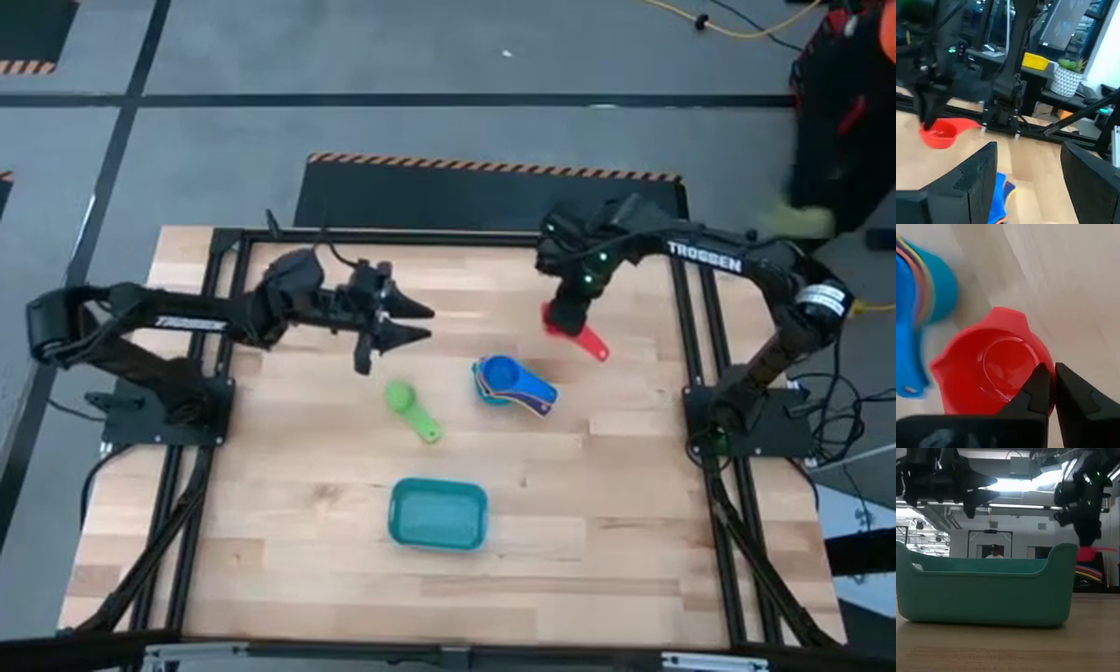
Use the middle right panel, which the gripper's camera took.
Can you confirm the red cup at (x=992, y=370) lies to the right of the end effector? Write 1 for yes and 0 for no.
0
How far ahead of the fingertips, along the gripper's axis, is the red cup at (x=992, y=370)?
0.6 in
